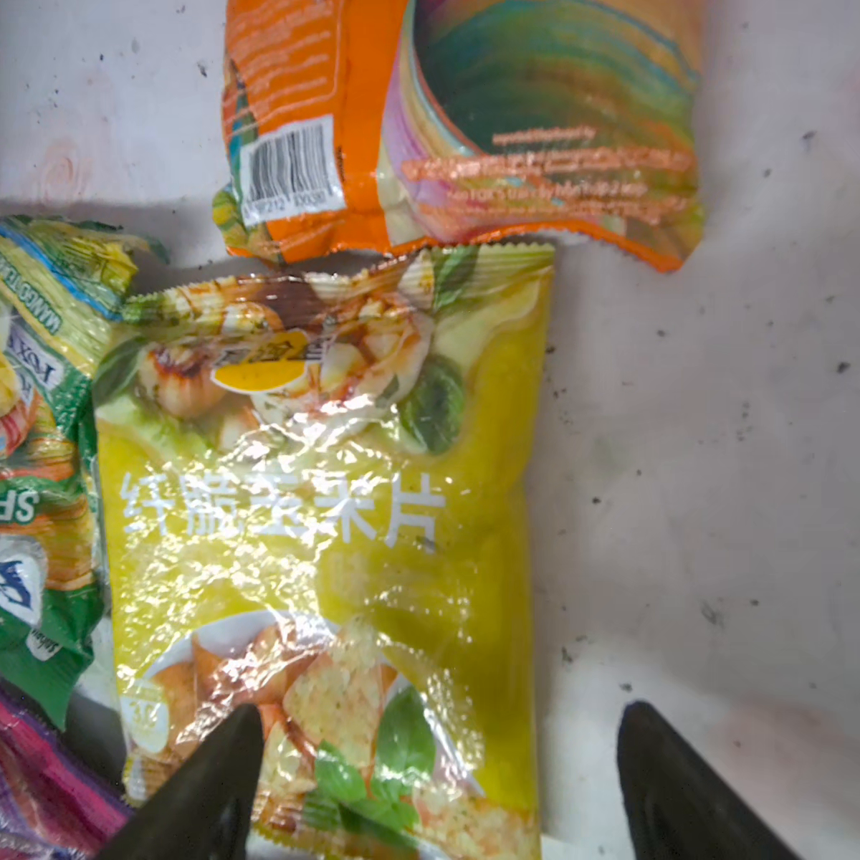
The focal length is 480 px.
Q1. Excluding the object nearer the left edge of the view, which one remains, the yellow packet at pixel column 318, row 410 or the green packet at pixel column 26, row 282?
A1. the yellow packet

Q2. In a horizontally flipped copy of this image, which side of the yellow packet at pixel column 318, row 410 would the green packet at pixel column 26, row 282 be on, left or right?
A2. right

Q3. Someone ordered these by distance from the lens, farthest first: the green packet at pixel column 26, row 282, then the orange packet at pixel column 423, row 123. Is that wrong or correct?
A3. correct

